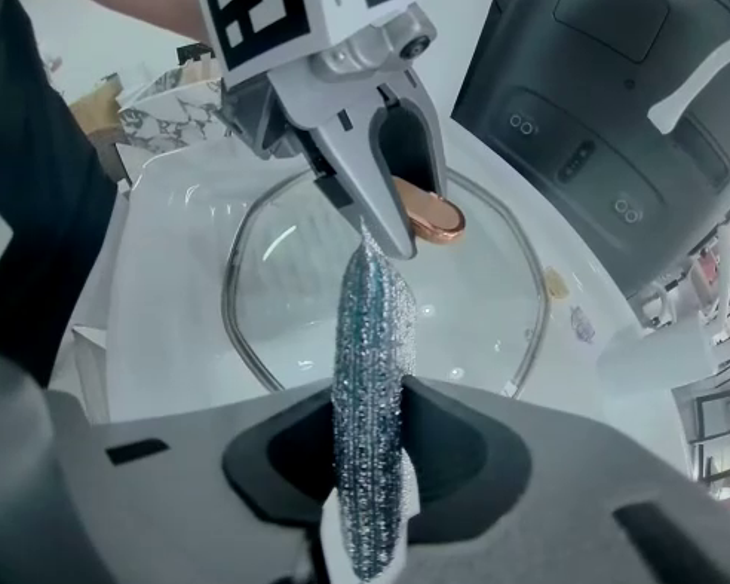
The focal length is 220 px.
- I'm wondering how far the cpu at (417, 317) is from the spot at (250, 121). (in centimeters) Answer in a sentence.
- The camera can't see the cpu from here.
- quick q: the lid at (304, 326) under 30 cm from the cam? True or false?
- True.
